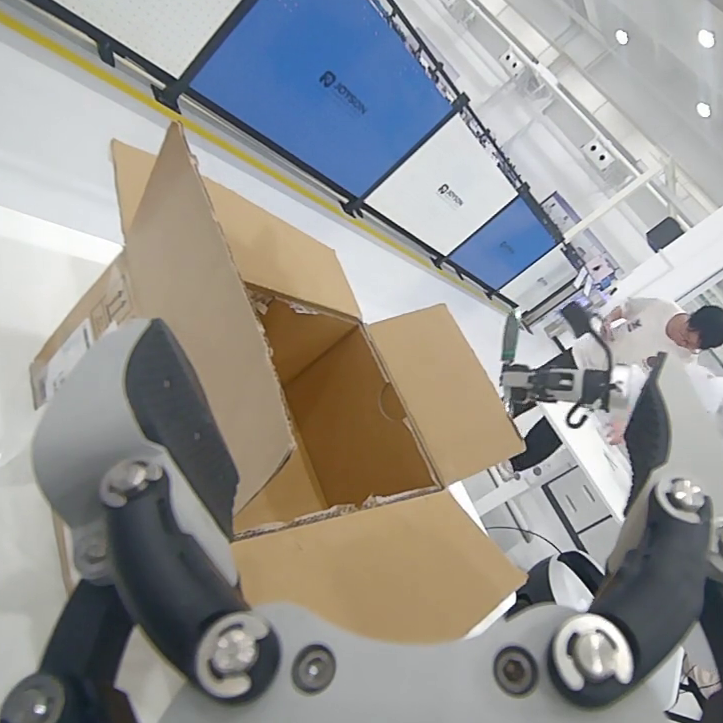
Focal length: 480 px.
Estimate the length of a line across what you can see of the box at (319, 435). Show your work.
True size ~ 46.0 cm
Edges: (96, 282), (519, 572)
Apparent size = sqrt((519 - 96)**2 + (572 - 282)**2) = 513 px
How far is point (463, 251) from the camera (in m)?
4.988
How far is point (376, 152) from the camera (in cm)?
335.2
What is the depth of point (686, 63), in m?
6.741
